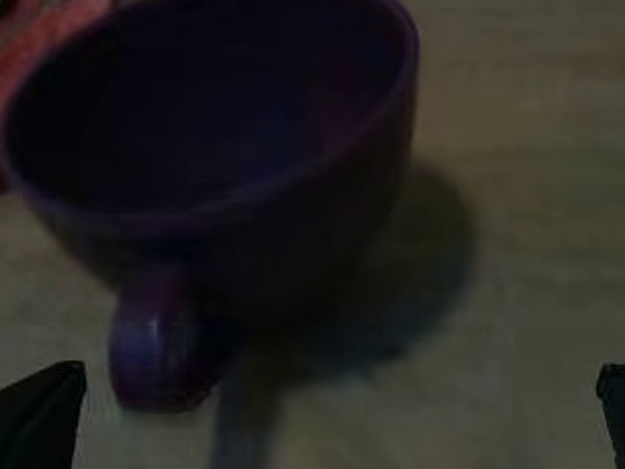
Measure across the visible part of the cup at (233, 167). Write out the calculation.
True span ≈ 8.1 cm
Opposite edges: (73, 250), (414, 76)
Span in the image = √((414 − 73)² + (250 − 76)²) = 383 px
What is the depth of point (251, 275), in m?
0.175
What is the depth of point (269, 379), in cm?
20.0
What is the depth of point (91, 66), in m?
0.219
